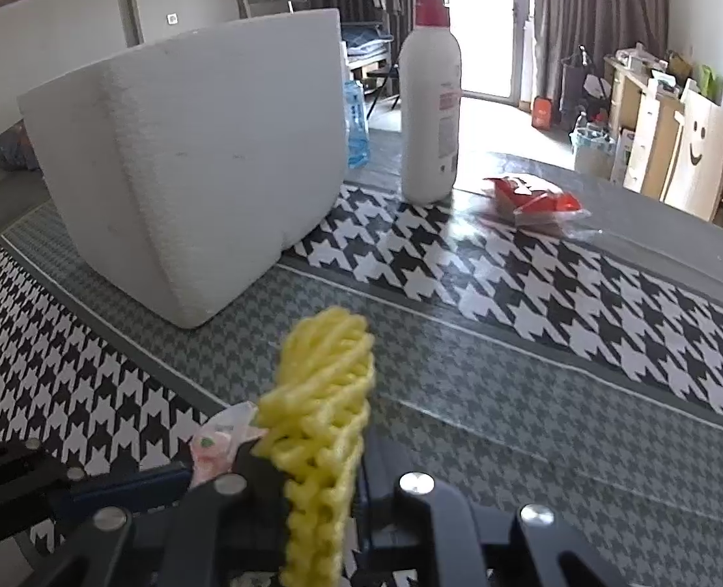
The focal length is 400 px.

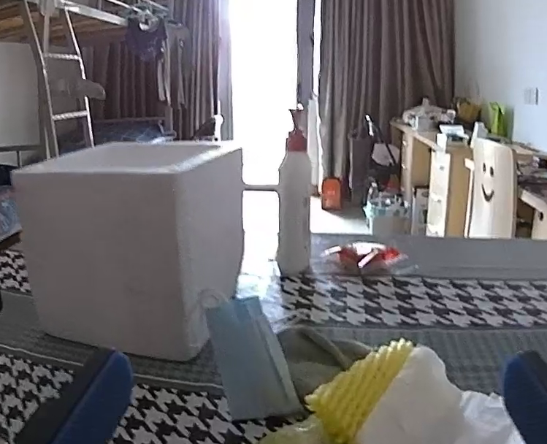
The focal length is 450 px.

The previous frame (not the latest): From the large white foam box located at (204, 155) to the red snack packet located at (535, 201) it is 23 cm.
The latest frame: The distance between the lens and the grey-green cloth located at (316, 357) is 32 cm.
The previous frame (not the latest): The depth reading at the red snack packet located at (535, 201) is 28 cm.
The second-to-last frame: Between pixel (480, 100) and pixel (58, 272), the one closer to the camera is pixel (58, 272).
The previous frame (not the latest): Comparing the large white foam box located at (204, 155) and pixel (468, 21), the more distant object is pixel (468, 21).
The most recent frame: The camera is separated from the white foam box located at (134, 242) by 33 cm.
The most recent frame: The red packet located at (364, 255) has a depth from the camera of 53 cm.
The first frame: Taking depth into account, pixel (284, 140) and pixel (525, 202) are 18 cm apart.
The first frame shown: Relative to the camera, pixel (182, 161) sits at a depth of 17 cm.
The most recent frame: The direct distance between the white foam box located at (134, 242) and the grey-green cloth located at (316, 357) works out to 16 cm.
